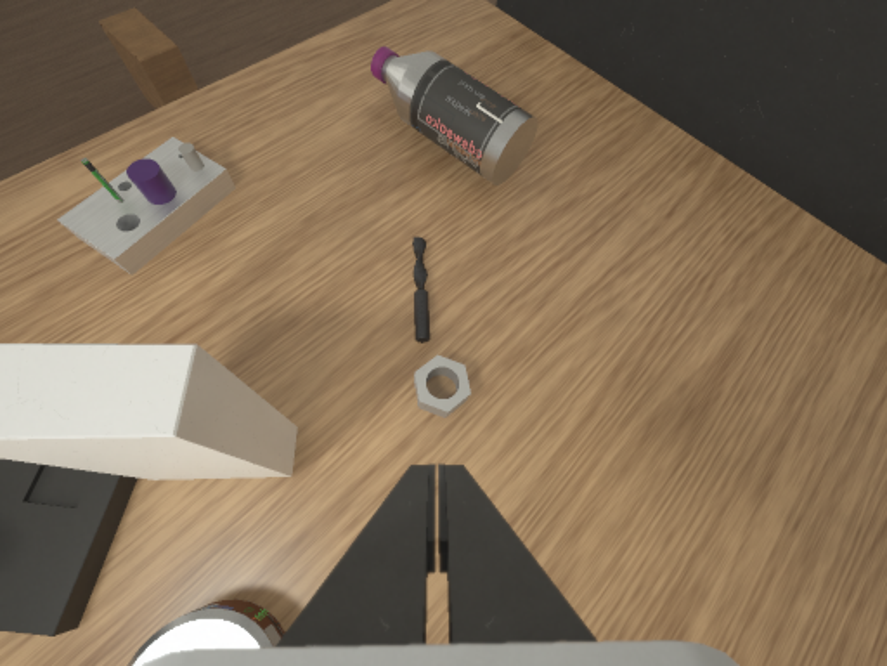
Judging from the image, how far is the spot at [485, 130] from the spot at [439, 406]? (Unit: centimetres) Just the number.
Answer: 24.3
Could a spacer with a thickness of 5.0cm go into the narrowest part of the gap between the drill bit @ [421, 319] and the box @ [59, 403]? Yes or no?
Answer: Yes.
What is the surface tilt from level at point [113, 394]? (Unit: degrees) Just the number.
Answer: 0
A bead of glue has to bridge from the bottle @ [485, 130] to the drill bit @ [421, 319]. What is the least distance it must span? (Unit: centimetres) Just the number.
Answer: 8.6
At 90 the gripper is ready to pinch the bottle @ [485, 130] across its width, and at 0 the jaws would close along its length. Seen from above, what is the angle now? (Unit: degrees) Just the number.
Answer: 41
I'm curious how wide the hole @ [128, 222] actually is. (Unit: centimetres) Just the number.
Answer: 1.8
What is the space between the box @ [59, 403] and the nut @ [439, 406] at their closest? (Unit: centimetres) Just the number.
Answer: 8.9
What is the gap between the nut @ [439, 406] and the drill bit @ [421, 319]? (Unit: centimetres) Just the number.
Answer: 1.9
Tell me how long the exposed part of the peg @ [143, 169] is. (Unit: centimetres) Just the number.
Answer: 2.6
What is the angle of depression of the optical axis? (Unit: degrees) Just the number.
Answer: 66
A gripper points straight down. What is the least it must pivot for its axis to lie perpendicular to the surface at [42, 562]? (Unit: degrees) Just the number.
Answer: 0
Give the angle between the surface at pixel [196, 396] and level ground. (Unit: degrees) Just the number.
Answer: 90
